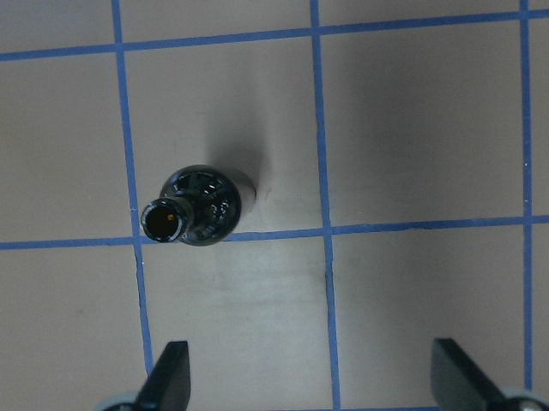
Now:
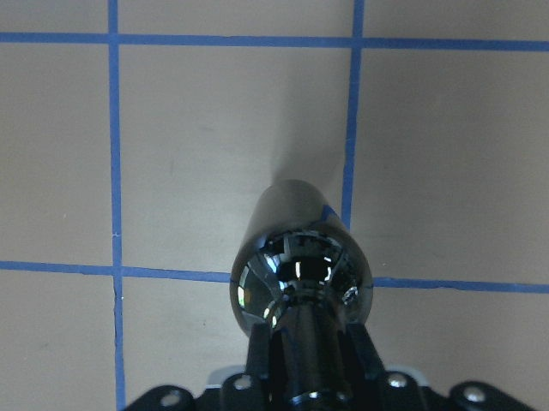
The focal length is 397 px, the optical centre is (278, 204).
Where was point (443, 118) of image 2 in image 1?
[394, 85]
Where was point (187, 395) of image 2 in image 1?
on the gripper
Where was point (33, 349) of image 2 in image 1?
[71, 316]
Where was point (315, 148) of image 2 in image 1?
[291, 120]
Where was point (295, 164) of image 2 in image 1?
[276, 135]
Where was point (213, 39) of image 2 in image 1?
[199, 40]
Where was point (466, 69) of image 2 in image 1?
[408, 43]
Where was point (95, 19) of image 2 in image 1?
[103, 33]
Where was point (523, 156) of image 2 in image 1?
[465, 109]
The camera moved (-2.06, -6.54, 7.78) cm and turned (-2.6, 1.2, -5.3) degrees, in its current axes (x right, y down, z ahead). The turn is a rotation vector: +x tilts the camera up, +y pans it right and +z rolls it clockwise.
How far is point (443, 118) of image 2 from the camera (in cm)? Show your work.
In image 1: (394, 85)
Lens distortion: small
Without the rotation = (394, 85) rotated by (2.6, -1.2, 5.3) degrees = (398, 77)
Disparity in x = 398 - 443 = -45 px
Pixels from centre = 398 - 278 = 120 px
Depth = (focal length * move right - pixels from centre * move ahead) / disparity = (397 * (-2.06) - 120 * 7.78) / (-45) = (-817.82 - 933.6) / (-45) = -1751.42 / (-45) = 38.9 cm
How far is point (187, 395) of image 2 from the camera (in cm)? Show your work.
In image 1: it moves with the camera, so can't triangulate
Estimated depth: about 10.8 cm
